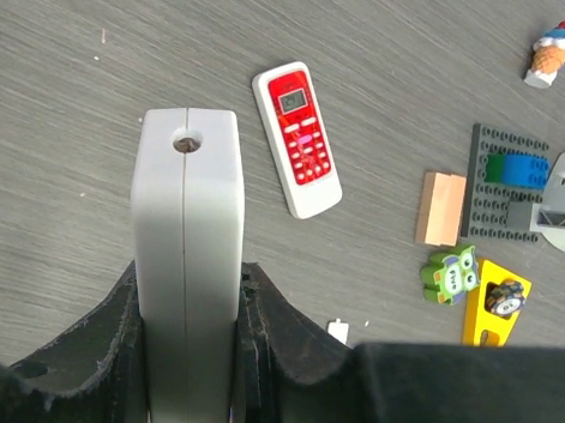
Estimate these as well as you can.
Along the viewing direction, how far away is the spot at pixel (456, 159), in inches?
23.6 inches
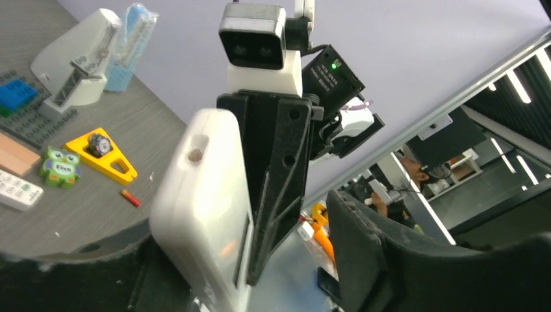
Along the viewing direction, how far away is the spot at pixel (34, 114), in inches?
19.7 inches
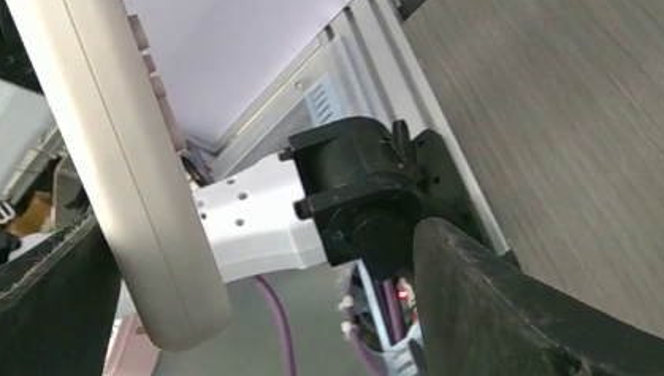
Along the viewing direction, how far away is the spot at pixel (427, 80), in inches?
23.6 inches
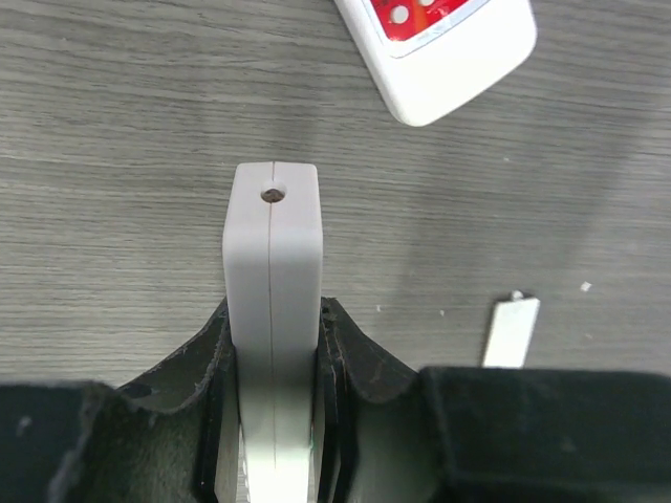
Along the viewing direction, how far away is the spot at pixel (288, 359), in inches?
4.0 inches
